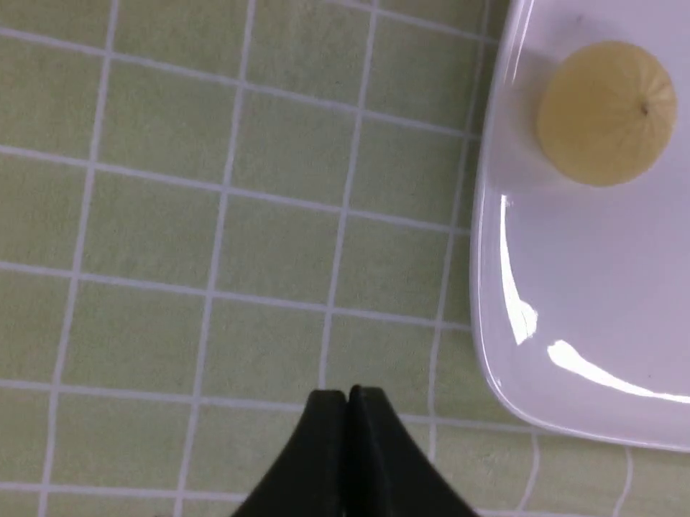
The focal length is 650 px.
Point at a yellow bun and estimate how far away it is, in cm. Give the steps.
Location: (609, 103)
Opposite edges: (548, 84), (667, 143)
Span in the image = sqrt((667 - 548)^2 + (143 - 84)^2) = 133 px
Actual span: about 4.9 cm
Depth = focal length * actual span / span in the image = 650 * 4.9 / 133 = 23.9 cm
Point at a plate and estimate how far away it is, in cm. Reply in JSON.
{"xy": [622, 271], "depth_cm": 28.7}
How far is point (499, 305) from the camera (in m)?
0.273
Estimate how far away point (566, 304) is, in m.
0.282
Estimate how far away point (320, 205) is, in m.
0.262
